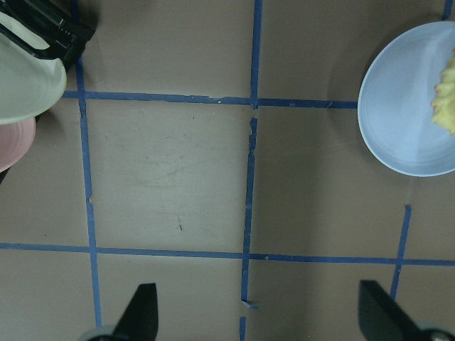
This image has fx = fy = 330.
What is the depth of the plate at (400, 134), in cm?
43.7
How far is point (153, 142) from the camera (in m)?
0.479
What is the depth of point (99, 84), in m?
0.459
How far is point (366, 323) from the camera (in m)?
0.138
